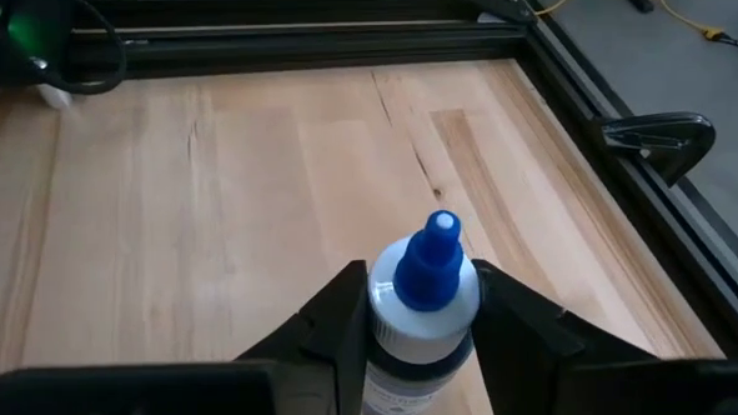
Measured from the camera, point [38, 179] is 204 mm away.
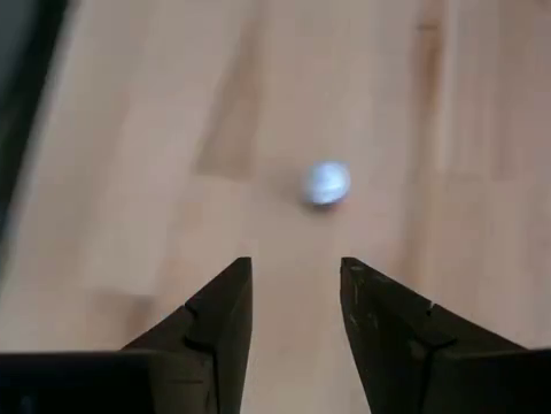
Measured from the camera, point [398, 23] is 213 mm away.
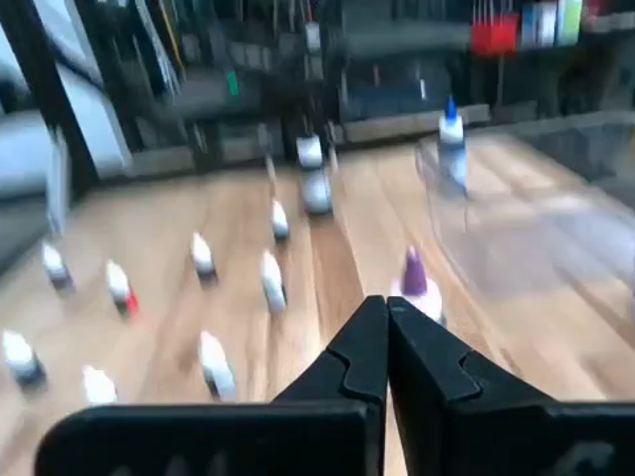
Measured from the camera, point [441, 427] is 62 mm away.
